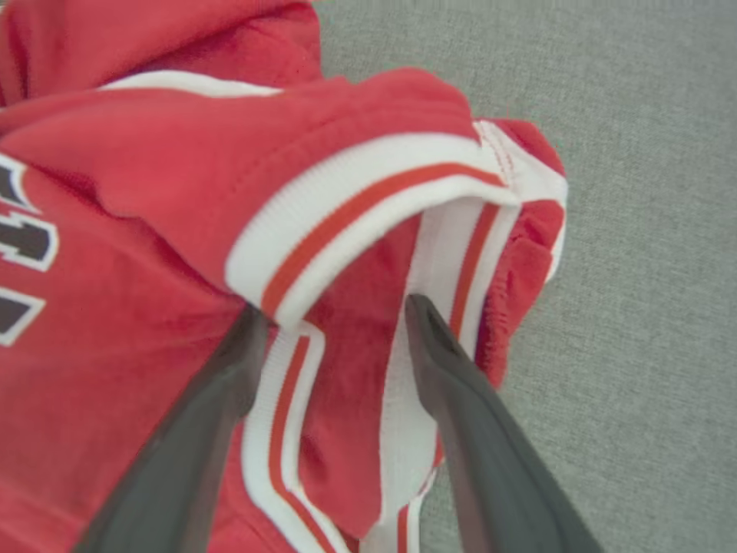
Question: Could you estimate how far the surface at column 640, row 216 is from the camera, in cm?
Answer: 13.5

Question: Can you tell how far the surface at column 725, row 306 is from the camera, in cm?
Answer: 13.0

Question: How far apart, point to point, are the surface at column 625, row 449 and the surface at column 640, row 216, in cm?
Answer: 7.8

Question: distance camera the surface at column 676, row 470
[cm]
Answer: 12.7

